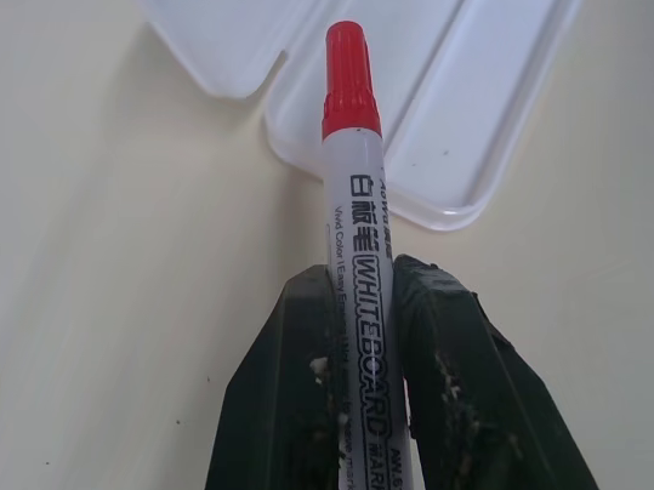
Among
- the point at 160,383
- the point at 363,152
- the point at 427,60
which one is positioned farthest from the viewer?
the point at 427,60

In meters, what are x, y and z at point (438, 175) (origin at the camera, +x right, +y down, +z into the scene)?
(0.041, -0.026, 0.175)

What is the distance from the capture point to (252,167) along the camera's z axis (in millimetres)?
176

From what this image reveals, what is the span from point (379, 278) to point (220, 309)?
8.8cm

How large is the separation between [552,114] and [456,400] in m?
0.156

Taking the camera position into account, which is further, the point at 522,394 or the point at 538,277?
the point at 538,277

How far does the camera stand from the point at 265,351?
70 mm

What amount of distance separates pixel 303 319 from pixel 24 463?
0.447 feet

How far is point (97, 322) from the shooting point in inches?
6.46

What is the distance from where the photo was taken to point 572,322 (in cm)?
16.4

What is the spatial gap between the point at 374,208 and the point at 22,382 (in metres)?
0.139

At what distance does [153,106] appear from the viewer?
18.2cm

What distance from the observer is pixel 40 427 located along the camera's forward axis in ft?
0.511

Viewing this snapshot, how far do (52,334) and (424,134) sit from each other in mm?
151

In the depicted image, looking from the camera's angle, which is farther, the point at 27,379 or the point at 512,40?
the point at 512,40

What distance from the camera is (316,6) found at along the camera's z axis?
19.2 cm

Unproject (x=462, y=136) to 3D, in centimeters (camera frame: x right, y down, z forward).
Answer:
(5.1, -4.1, 17.9)

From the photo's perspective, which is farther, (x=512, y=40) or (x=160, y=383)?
(x=512, y=40)

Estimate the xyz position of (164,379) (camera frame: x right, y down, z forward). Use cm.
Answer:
(-5.5, 4.5, 15.9)

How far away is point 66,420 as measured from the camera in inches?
6.16

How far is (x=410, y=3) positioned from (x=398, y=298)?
15.2 centimetres

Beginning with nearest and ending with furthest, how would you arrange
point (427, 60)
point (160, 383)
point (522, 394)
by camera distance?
point (522, 394), point (160, 383), point (427, 60)

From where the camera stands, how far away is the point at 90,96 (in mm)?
184
